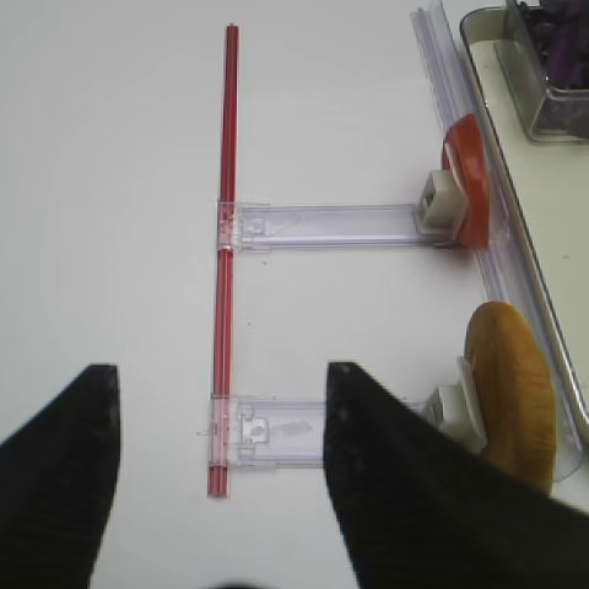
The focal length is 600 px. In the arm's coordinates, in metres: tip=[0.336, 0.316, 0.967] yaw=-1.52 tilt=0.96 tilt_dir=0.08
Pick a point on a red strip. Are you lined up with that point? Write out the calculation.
Red strip: at (223, 301)
Spot straight below the gripper: (238, 561)
Gap right in the picture ~ -0.005 m
Gap up in the picture ~ 0.147 m
Picture right, in the arm's axes = (cos(yaw), sin(yaw)) = (cos(-1.52), sin(-1.52)) = (0.051, -0.999)
Picture up, in the arm's axes = (-sin(yaw), cos(yaw)) = (0.999, 0.051)
Move = gap right * picture right + gap up * picture up = -0.005 * (0.051, -0.999) + 0.147 * (0.999, 0.051) = (0.147, 0.012) m
New position = tip + move = (0.336, 0.316) + (0.147, 0.012) = (0.483, 0.328) m
Length of the move = sqrt(0.147**2 + 0.012**2) = 0.147 m
Lined up (within 0.02 m)? 0.147 >= 0.02, so no
